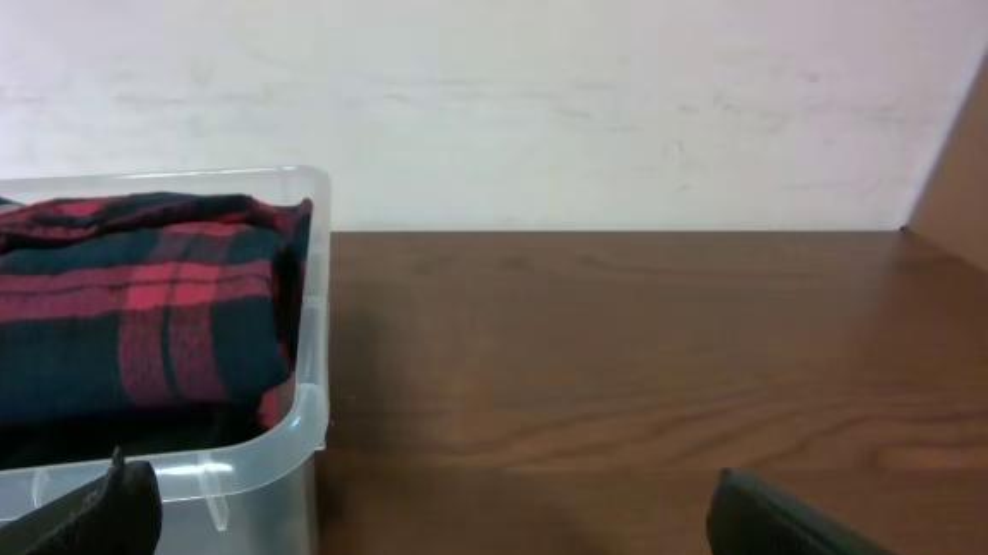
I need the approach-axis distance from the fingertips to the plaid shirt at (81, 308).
Approximately 0.090 m.

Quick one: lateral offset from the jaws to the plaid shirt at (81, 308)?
0.114 m left.

